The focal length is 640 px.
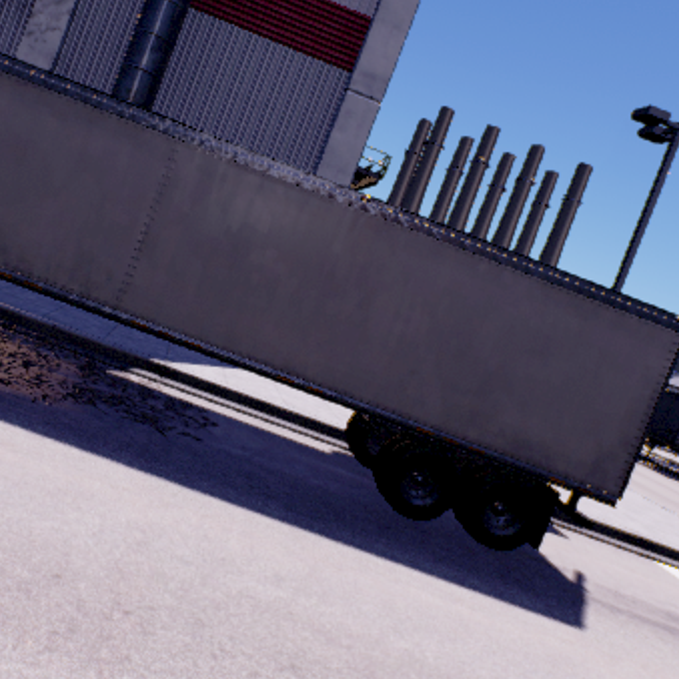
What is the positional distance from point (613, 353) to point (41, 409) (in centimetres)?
782

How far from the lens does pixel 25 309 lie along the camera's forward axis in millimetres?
11424

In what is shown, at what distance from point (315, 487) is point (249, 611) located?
4.00m

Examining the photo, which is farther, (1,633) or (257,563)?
(257,563)

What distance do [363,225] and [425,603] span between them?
4.70 meters

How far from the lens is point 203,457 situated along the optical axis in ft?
27.2

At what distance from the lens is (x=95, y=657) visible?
12.5 ft

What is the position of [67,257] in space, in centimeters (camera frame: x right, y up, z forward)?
(-372, 112, 818)

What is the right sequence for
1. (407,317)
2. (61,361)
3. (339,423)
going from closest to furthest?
1. (407,317)
2. (61,361)
3. (339,423)

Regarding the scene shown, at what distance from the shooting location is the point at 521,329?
377 inches

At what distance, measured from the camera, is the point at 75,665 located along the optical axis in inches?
144

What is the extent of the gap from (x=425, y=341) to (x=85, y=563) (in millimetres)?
5783

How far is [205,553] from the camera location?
574cm

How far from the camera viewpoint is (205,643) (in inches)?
176

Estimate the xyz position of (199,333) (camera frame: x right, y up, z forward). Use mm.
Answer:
(-1970, 100, 8674)

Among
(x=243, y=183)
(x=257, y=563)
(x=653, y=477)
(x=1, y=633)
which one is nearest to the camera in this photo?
(x=1, y=633)

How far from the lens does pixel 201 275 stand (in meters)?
8.57

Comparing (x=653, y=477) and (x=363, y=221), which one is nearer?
(x=363, y=221)

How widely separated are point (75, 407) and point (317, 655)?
4.67 m

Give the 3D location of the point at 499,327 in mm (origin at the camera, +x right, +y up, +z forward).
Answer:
(2146, 218, 9506)

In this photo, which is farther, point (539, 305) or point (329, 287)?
point (539, 305)

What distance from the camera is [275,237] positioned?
8.71 meters

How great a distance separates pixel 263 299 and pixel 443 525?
4.27 m
